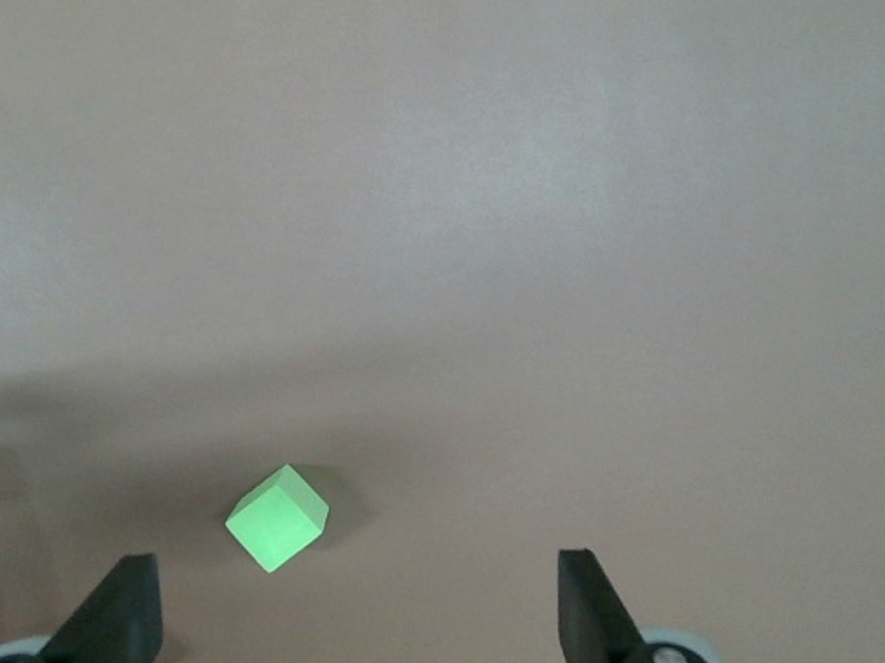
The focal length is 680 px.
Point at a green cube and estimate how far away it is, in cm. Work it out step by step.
Pixel: (280, 516)
Opposite edges: (244, 548), (312, 490)
Size in the image = √((312 − 244)² + (548 − 490)²) = 89 px
True size ≈ 7.6 cm
Distance from the camera = focal length × true size ÷ size in the image = 680 × 7.6 ÷ 89 = 58.1 cm
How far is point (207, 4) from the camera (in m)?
0.59
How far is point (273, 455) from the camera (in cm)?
63.4
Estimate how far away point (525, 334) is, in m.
0.62
